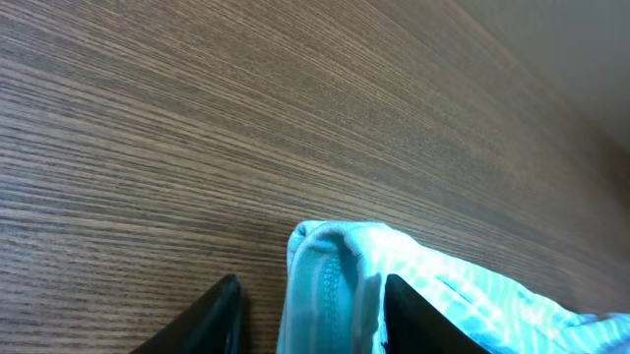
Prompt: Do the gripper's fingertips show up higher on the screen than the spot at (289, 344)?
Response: yes

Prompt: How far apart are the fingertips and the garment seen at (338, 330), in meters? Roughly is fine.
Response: 0.02 meters

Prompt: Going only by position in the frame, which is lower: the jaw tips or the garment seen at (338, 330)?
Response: the garment seen at (338, 330)

